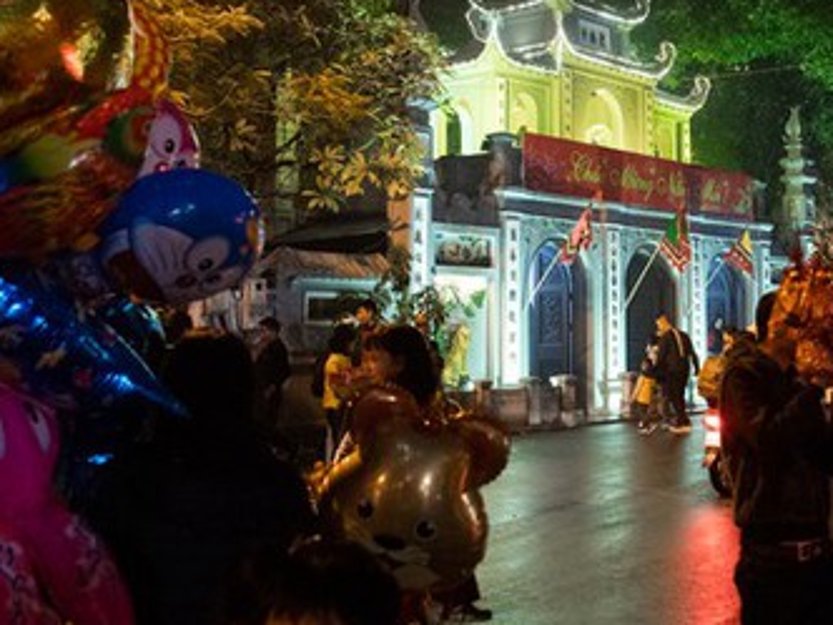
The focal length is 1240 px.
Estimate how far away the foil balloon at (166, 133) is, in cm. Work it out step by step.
Edges: (167, 99), (167, 171)
Physical size ≈ 22.2 cm
Apparent size = 171 - 99 = 72 px
Distance from the camera = focal length × physical size / apparent size = 1240 × 22.2 / 72 = 382.3 cm
